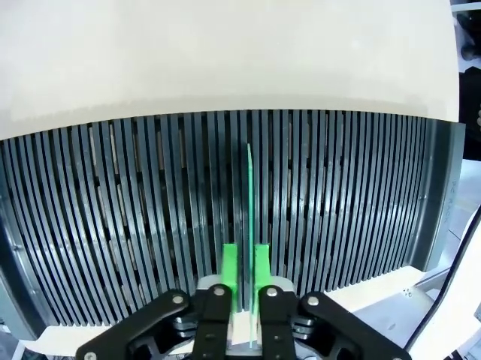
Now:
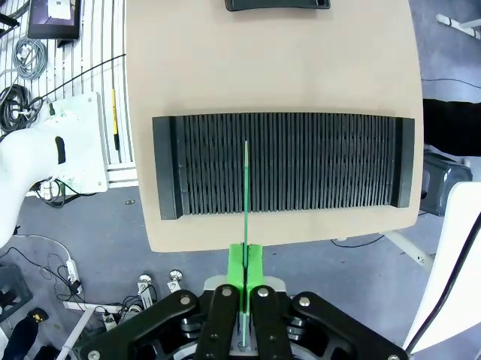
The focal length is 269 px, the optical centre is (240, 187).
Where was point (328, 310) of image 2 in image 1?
on the gripper
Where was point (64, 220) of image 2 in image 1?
out of view
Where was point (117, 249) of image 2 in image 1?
hidden
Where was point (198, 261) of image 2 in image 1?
hidden
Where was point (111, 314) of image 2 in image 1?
hidden
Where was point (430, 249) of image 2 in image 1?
hidden
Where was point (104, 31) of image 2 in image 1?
out of view
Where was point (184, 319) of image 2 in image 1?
on the gripper
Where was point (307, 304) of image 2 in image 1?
on the gripper
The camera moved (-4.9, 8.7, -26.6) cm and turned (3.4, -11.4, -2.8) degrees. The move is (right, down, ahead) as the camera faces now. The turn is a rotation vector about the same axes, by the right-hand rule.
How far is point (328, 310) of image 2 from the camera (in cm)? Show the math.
In image 1: it moves with the camera, so can't triangulate
Depth ≈ 9.0 cm
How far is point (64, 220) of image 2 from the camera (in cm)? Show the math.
In image 1: out of view, so can't triangulate
Depth ≈ 142.7 cm
